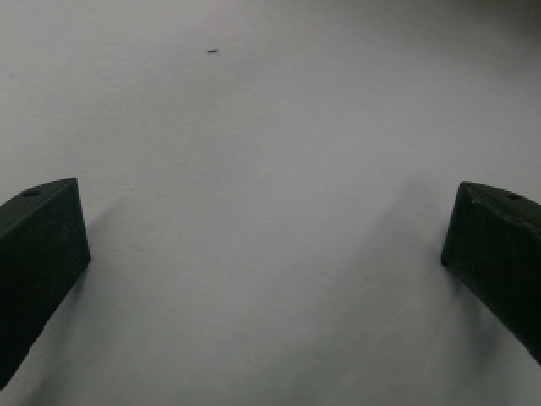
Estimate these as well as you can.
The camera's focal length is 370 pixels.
Operator: Judge whether the surface at (34,274) lies more than 3 cm away from the camera. Yes or no?
Robot: Yes.
Operator: Of the surface at (435,337) and the surface at (168,88), which one is farther from the camera?
Robot: The surface at (168,88).
Operator: Would you say the surface at (29,109) sits under 19 cm away from the camera? Yes or no?
Robot: Yes.
Operator: Figure out whether the surface at (431,388) or the surface at (264,92) is nearer the camera.
Robot: The surface at (431,388).
